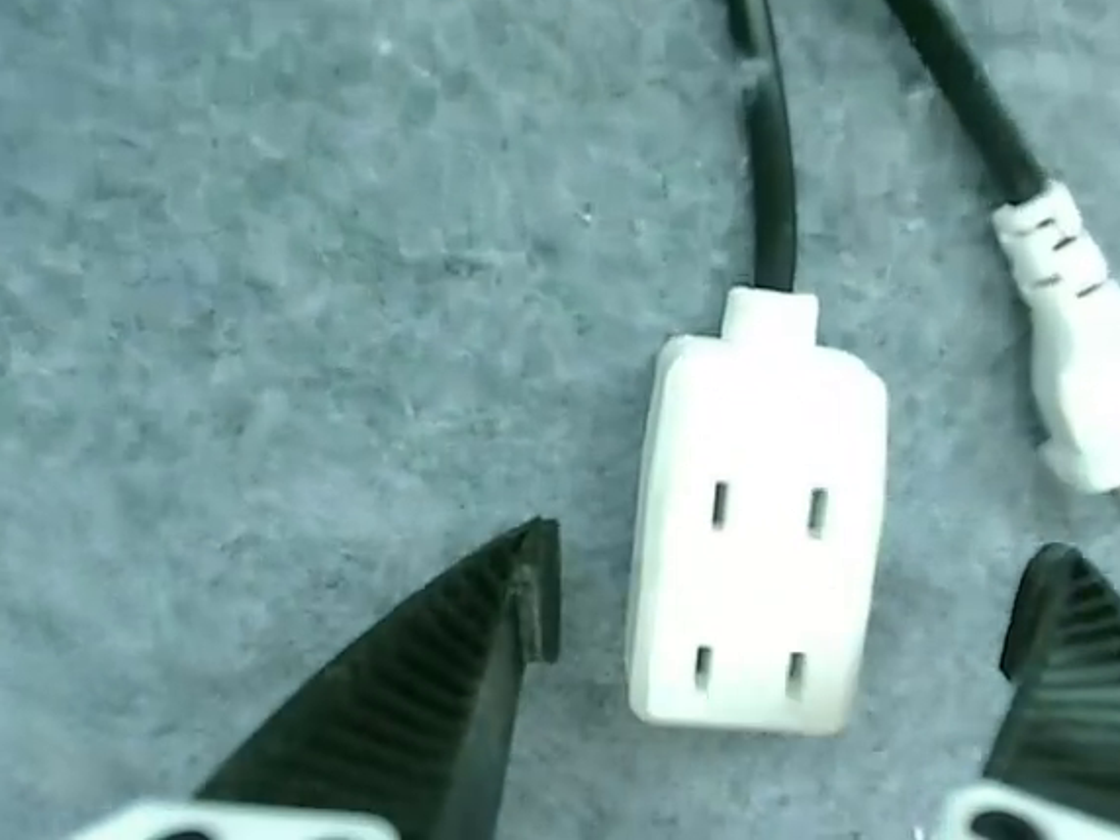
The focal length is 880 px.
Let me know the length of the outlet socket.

It's 59 millimetres long.

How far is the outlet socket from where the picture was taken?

Roughly 115 millimetres from the viewpoint.

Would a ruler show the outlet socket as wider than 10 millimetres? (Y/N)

Y

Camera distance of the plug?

The plug sits about 122 millimetres away.

